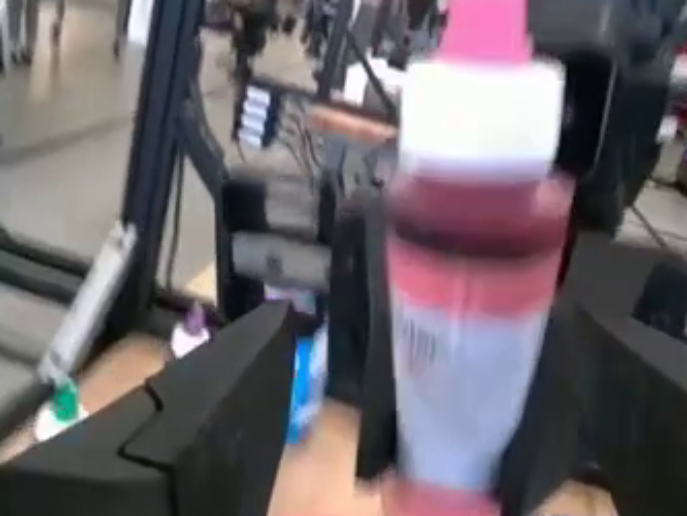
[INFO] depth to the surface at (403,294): 12.4 centimetres.
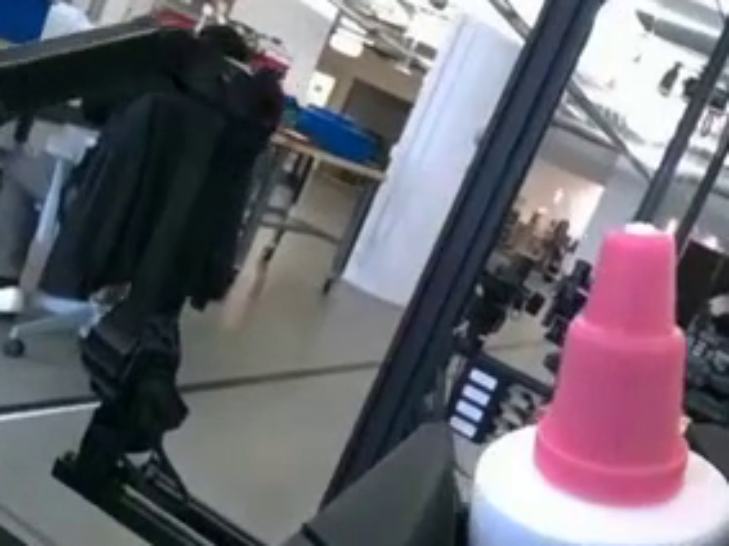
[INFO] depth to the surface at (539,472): 8.3 centimetres.
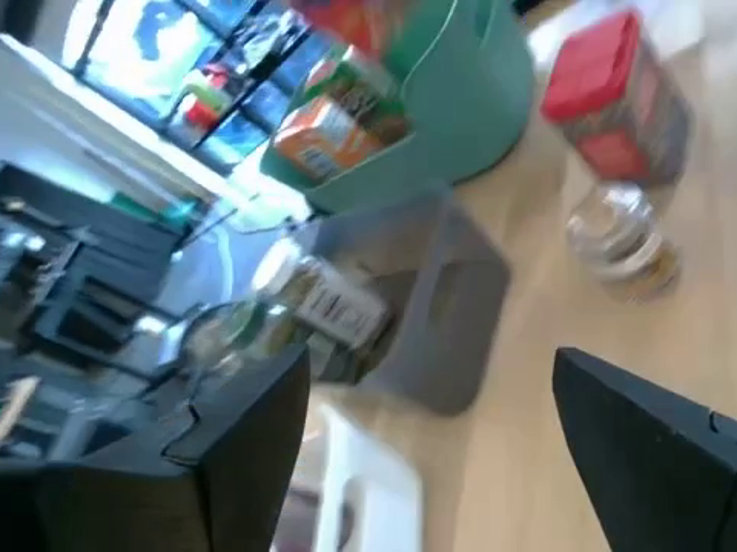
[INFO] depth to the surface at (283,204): 353.1 centimetres.
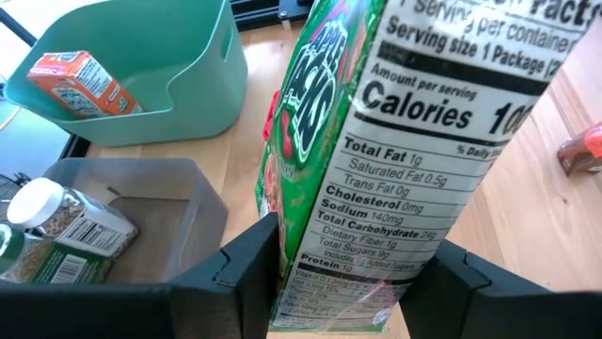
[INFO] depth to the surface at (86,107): 38.9 centimetres.
